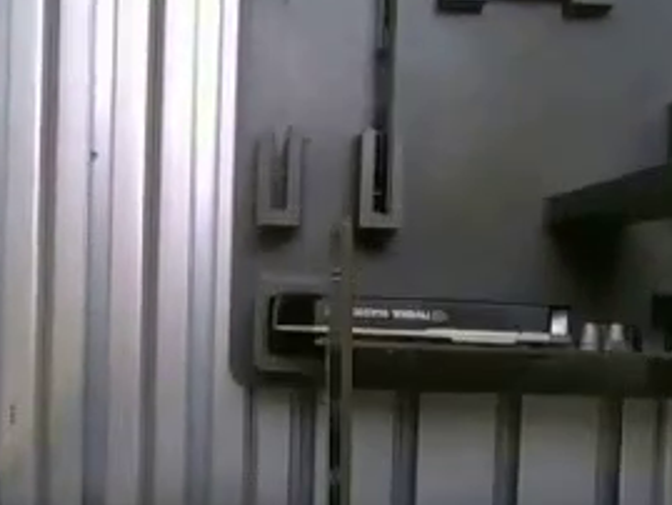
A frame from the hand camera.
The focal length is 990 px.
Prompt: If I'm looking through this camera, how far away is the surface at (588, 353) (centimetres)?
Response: 30.1

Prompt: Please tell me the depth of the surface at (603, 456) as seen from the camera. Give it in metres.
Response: 0.383

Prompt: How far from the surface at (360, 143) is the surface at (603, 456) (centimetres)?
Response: 15.3

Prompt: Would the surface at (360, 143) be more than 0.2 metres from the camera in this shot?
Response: yes

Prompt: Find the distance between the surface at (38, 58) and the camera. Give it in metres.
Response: 0.371

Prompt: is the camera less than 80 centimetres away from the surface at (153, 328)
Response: yes

